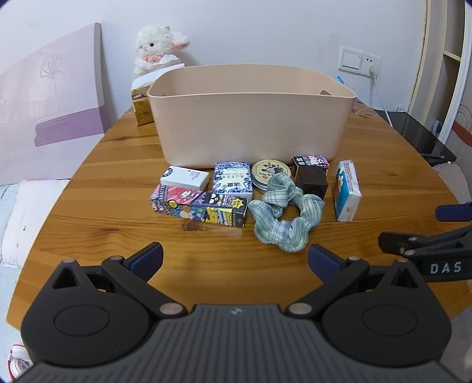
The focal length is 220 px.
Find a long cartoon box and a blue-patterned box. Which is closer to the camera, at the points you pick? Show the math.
Long cartoon box: at (205, 206), depth ≈ 23.3 cm
Blue-patterned box: at (232, 180), depth ≈ 26.7 cm
Comparison: 23.3 < 26.7
Closer: long cartoon box
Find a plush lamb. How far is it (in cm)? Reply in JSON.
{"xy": [156, 43], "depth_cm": 45.3}
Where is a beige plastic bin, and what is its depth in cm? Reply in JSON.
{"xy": [251, 113], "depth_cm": 24.6}
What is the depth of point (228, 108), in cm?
23.9
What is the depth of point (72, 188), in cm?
29.1
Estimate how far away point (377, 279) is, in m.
0.08
